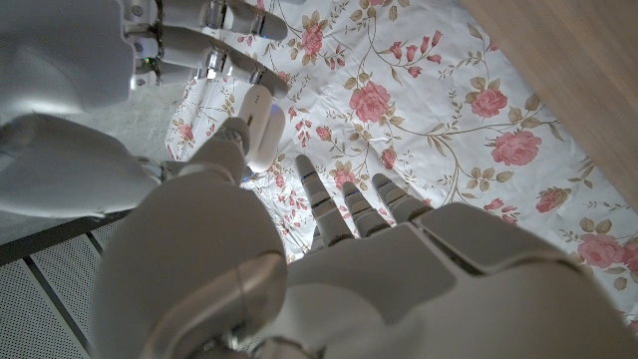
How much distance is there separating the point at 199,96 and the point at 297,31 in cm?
40.1

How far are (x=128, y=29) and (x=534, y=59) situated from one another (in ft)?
1.431

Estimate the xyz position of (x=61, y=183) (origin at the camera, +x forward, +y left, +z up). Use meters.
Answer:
(0.095, 0.108, 0.000)

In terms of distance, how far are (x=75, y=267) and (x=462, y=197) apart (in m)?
1.518

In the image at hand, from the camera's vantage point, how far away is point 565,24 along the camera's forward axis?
0.695ft

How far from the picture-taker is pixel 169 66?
0.470 ft

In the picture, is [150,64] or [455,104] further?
[455,104]

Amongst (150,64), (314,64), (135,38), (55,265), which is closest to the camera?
(135,38)

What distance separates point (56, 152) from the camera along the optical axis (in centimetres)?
9.0

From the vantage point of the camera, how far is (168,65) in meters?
0.142

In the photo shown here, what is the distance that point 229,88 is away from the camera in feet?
2.185

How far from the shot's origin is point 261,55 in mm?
587

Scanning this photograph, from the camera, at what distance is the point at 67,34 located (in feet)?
0.286

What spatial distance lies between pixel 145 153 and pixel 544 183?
140.2cm

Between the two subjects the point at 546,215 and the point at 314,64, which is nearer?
the point at 546,215

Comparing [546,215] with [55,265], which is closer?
[546,215]

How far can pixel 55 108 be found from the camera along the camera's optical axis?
0.100 metres

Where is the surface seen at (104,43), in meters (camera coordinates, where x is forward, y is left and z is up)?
(0.099, 0.093, 0.058)

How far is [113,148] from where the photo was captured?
106mm

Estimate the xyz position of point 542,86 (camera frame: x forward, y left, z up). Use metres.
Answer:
(0.322, -0.332, 0.131)

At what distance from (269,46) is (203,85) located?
10.99 inches

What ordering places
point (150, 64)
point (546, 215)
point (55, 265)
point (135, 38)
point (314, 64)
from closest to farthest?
1. point (135, 38)
2. point (150, 64)
3. point (546, 215)
4. point (314, 64)
5. point (55, 265)
